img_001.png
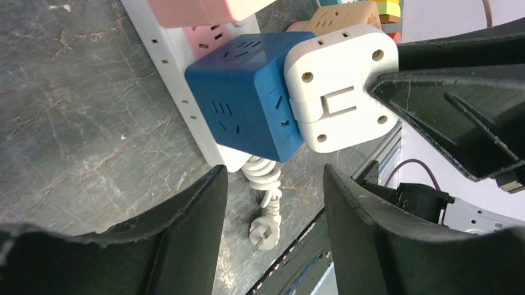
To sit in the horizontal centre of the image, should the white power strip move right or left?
right
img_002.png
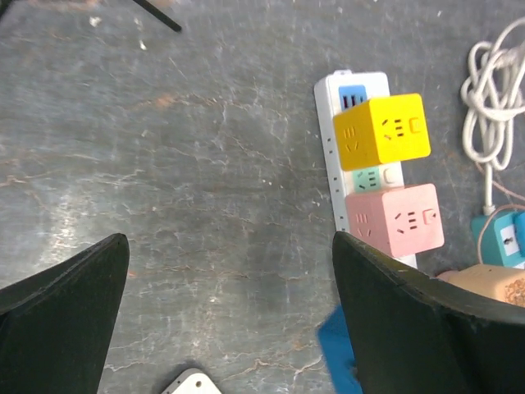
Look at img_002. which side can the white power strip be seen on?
right
